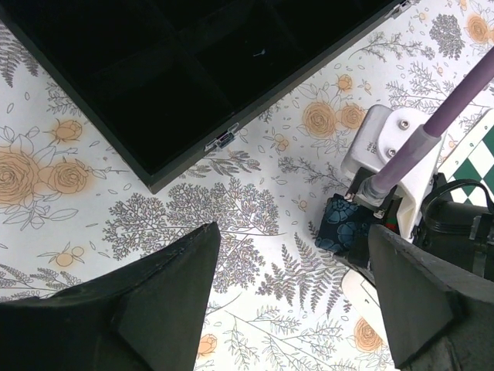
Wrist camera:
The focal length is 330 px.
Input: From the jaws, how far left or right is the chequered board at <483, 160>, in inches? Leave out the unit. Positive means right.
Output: 9.9
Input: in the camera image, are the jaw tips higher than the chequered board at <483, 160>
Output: no
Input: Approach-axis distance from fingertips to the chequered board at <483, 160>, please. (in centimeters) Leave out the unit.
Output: 23.0
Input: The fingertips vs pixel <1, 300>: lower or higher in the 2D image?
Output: higher
